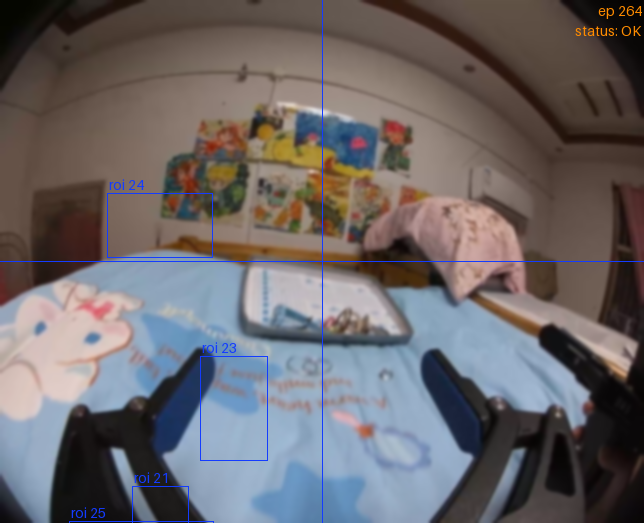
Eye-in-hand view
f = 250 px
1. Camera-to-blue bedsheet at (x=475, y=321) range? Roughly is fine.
about 55 cm
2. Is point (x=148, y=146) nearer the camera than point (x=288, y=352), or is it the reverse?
point (x=288, y=352)
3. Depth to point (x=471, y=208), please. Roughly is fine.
about 79 cm
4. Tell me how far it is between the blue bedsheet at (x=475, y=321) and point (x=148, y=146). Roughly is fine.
about 175 cm
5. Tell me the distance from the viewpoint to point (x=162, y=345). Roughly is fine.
about 26 cm
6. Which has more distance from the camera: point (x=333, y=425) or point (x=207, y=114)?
point (x=207, y=114)
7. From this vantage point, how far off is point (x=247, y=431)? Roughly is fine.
about 20 cm
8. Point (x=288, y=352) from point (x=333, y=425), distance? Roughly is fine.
about 17 cm
